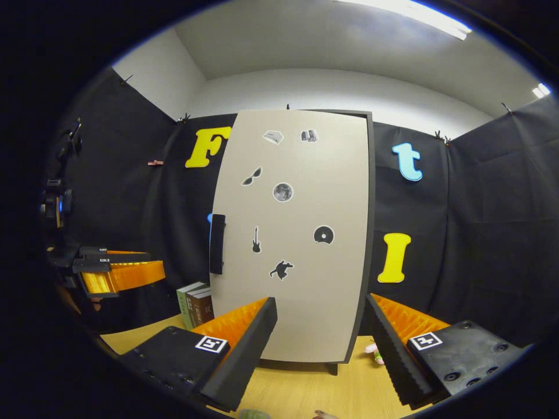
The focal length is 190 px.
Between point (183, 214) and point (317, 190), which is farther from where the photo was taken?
point (183, 214)

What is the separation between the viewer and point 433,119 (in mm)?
852

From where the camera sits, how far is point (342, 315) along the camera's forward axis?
33.4 cm

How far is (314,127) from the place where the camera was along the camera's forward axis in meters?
0.41

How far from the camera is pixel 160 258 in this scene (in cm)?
85.8

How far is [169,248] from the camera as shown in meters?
0.87

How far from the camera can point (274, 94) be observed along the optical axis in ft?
3.71

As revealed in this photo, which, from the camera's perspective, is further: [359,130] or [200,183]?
[200,183]

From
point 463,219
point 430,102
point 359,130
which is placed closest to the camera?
point 359,130

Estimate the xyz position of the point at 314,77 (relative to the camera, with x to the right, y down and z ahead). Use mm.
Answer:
(206, -1225, 1144)

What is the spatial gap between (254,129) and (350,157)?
0.25 meters

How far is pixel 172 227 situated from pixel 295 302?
817 mm

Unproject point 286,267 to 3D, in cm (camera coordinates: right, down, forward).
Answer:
(1.1, 13.4, 36.2)

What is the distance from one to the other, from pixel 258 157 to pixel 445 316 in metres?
1.20

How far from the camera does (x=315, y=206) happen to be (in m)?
0.38

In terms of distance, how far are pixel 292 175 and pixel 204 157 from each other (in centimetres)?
72.4

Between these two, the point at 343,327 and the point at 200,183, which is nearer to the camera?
the point at 343,327

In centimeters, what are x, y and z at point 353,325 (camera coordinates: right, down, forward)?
(15.6, 30.6, 32.8)

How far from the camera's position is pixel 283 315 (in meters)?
0.35

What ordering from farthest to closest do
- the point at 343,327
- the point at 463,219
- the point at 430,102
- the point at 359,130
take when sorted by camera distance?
the point at 430,102 > the point at 463,219 > the point at 359,130 > the point at 343,327

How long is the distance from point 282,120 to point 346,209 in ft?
0.96

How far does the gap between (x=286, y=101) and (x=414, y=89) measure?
1115 millimetres

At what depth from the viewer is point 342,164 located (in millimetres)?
384
